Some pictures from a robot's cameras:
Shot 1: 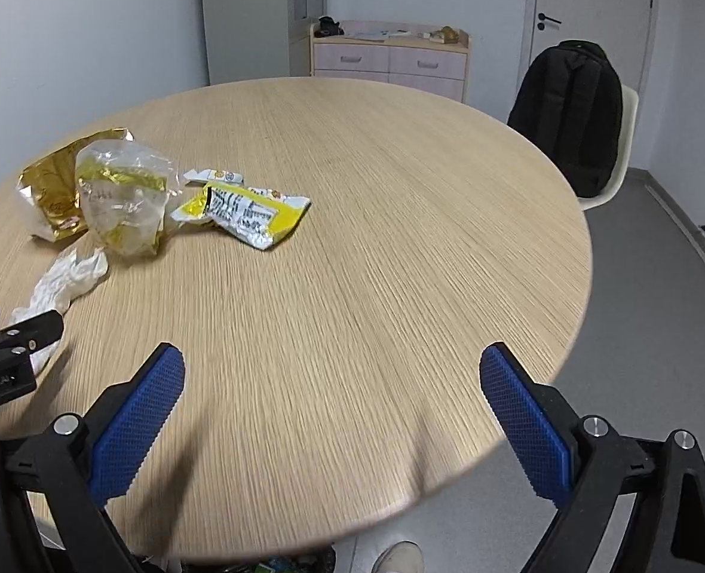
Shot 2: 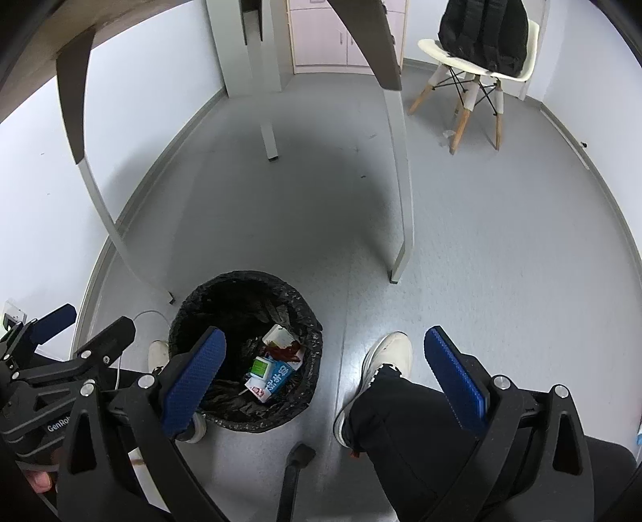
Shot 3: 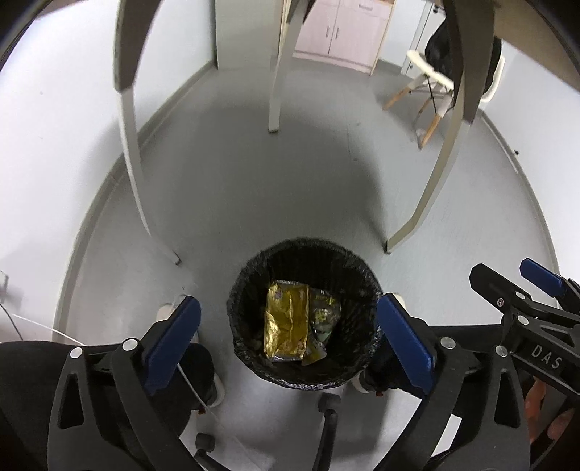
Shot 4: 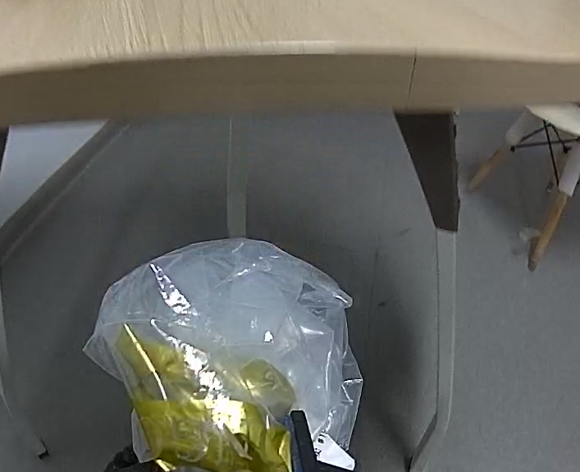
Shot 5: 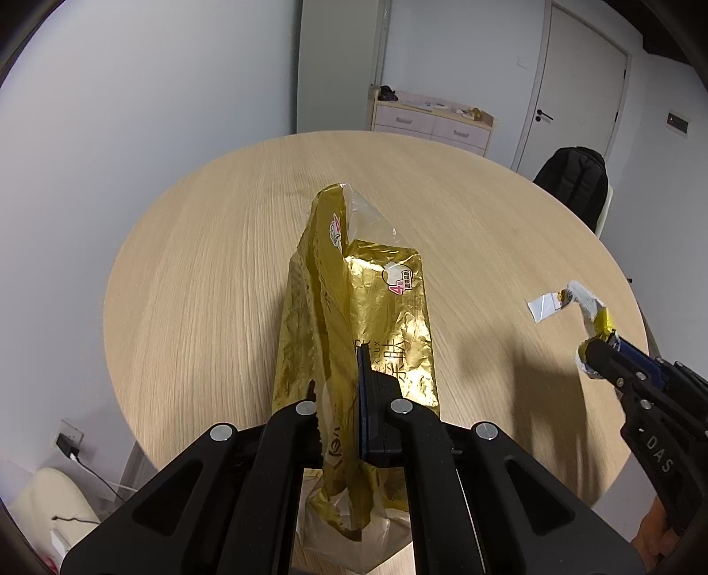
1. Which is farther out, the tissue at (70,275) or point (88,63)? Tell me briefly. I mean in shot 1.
Point (88,63) is further away.
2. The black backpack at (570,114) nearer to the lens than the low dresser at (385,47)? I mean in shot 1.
Yes
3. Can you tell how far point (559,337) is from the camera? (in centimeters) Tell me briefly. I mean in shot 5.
Roughly 20.3 centimeters.
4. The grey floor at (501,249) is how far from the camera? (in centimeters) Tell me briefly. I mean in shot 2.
Depth: 68.2 centimeters.
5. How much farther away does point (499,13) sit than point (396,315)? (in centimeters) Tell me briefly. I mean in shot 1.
138.3 centimeters.
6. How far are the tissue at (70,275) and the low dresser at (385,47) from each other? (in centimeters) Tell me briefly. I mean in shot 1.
Best guess: 175.5 centimeters.
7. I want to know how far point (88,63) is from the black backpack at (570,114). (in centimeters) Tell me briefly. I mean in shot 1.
I'd say 139.6 centimeters.
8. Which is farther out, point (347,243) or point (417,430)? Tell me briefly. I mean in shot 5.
point (347,243)
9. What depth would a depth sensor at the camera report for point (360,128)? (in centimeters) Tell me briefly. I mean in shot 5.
Roughly 122.1 centimeters.
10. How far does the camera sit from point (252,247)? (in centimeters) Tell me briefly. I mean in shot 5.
Approximately 25.9 centimeters.
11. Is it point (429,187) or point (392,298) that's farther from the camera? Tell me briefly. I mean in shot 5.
That would be point (429,187).
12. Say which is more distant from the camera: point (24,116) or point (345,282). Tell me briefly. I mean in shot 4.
Point (345,282) is the farther one.
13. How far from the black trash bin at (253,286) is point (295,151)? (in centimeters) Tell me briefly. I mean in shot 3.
It comes to 62.9 centimeters.
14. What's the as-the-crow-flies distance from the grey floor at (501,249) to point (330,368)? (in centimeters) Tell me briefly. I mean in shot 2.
Just about 66.0 centimeters.
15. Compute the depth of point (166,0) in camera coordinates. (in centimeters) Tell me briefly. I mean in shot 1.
That's 94.0 centimeters.
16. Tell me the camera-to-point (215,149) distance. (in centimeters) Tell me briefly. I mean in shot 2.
I'd say 98.9 centimeters.
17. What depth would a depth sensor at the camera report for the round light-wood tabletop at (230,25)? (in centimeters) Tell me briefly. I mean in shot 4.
Somewhere near 17.7 centimeters.
